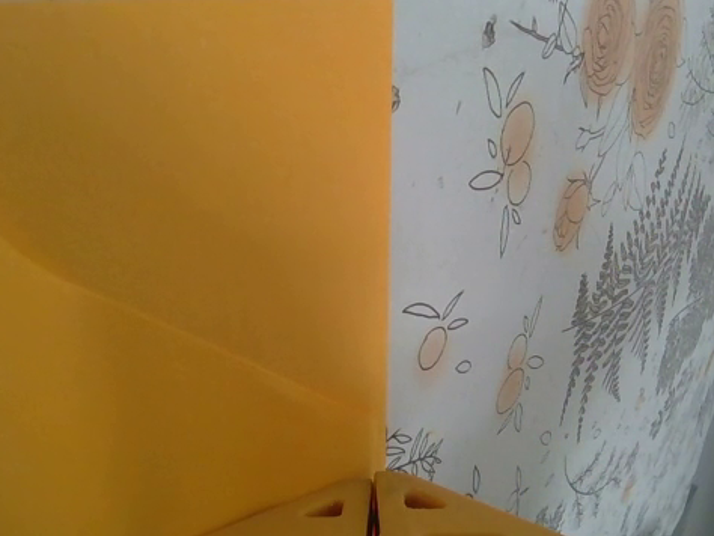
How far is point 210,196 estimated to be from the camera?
0.195 ft

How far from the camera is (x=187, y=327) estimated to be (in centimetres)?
6.3

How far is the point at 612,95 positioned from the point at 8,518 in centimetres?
14.3

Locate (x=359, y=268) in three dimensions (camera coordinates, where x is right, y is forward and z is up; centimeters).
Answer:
(0.0, 7.9, 0.0)

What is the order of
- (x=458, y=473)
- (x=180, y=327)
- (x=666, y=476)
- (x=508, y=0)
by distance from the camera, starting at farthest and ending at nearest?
1. (x=666, y=476)
2. (x=458, y=473)
3. (x=508, y=0)
4. (x=180, y=327)

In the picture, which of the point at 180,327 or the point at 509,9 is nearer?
the point at 180,327

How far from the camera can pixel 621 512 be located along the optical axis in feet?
0.997

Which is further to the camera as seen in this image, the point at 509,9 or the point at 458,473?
the point at 458,473

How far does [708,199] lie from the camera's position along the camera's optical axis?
0.268m

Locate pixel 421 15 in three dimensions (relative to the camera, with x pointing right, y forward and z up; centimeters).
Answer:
(0.9, 8.0, 3.4)

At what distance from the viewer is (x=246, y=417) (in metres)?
0.072

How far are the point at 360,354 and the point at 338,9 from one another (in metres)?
0.045

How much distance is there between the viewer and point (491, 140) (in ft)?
0.337

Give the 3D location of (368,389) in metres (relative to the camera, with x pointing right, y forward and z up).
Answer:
(0.002, 0.087, -0.018)

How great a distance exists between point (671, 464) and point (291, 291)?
0.438 metres

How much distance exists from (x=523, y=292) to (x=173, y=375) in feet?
0.287

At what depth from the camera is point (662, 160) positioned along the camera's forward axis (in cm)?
18.9

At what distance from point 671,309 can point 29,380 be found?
272 mm

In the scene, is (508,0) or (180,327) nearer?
(180,327)

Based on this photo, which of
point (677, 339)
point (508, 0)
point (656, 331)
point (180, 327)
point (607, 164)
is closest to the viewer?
point (180, 327)

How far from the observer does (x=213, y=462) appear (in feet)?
0.228

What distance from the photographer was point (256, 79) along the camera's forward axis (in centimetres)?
5.9

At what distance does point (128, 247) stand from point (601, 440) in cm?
21.7
